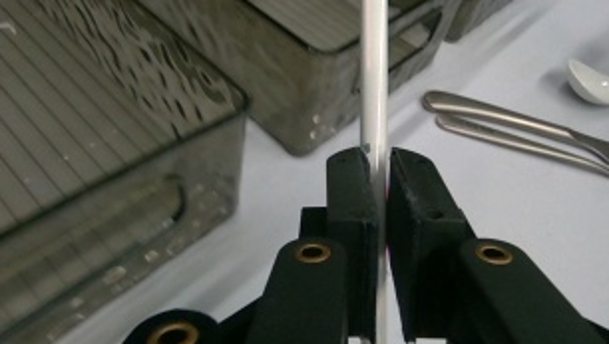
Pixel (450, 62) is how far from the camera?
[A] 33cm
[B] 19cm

[A] 33cm

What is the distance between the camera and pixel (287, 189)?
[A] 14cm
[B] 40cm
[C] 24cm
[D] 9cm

[C] 24cm

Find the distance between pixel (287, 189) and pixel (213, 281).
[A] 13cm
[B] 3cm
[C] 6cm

[C] 6cm

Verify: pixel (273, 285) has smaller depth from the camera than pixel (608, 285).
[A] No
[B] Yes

[B] Yes

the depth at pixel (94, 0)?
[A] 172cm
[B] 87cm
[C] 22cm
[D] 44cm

[C] 22cm

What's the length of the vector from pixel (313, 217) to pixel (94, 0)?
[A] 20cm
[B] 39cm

[A] 20cm

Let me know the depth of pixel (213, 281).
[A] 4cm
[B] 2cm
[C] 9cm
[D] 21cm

[D] 21cm

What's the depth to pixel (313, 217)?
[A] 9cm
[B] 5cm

[A] 9cm

